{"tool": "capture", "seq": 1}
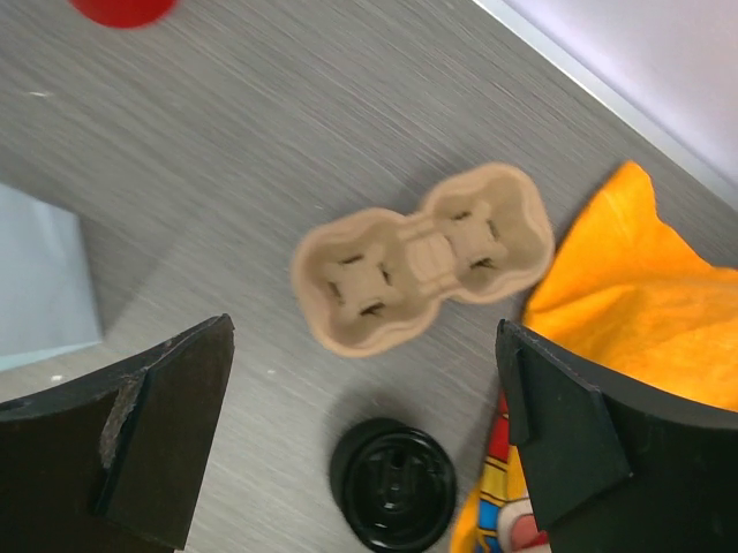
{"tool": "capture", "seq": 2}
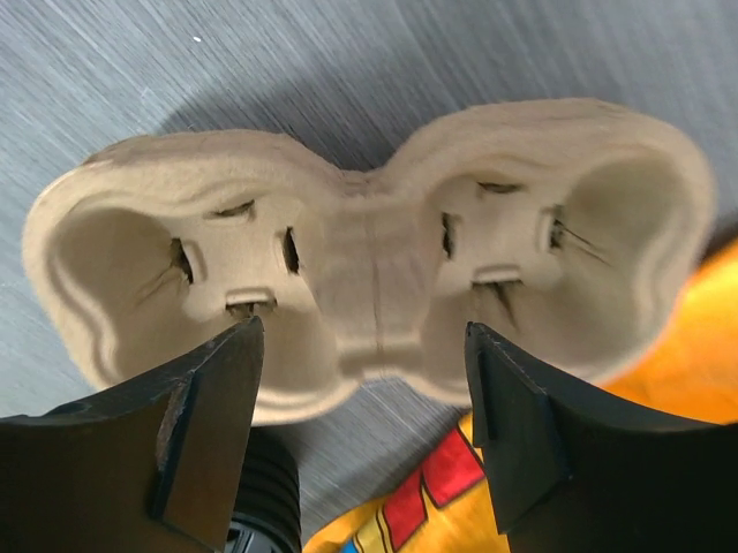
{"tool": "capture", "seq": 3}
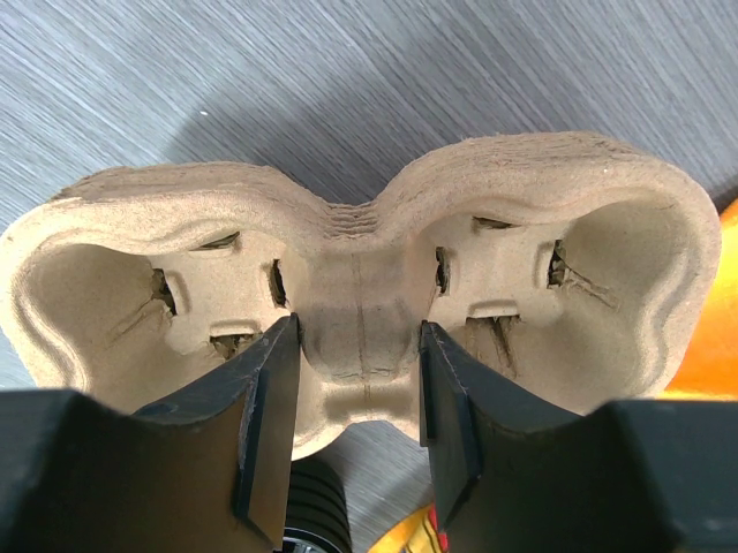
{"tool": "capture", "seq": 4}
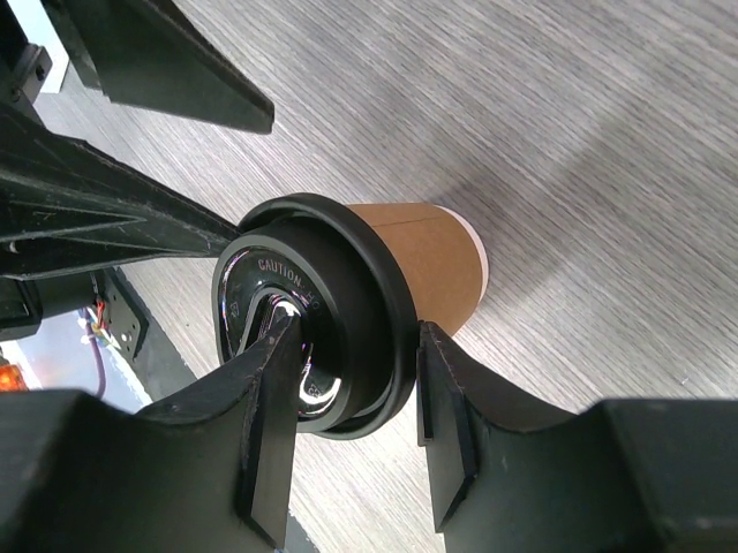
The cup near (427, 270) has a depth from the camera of 6.2 in.
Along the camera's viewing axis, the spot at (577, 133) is 6.8 in out.
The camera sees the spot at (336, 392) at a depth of 5.3 in.
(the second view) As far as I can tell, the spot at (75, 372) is 9.7 in from the camera.
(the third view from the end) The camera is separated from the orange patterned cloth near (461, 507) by 9.5 in.
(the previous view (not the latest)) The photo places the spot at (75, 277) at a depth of 5.5 in.
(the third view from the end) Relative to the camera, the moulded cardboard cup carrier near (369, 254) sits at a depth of 5.7 in.
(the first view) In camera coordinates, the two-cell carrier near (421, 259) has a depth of 13.9 in.
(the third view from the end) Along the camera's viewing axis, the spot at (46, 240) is 5.2 in out.
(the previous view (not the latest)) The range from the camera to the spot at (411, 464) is 12.0 in.
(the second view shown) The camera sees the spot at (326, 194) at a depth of 5.3 in.
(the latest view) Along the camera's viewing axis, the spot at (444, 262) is 6.7 in out.
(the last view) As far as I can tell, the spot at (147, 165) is 14.7 in from the camera.
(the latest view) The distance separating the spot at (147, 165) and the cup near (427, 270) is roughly 12.3 in.
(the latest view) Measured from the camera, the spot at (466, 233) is 7.8 in away.
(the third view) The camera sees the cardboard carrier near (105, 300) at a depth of 5.9 in.
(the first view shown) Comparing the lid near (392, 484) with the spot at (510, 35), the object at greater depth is the spot at (510, 35).
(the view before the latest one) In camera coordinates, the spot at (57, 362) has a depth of 5.4 in.
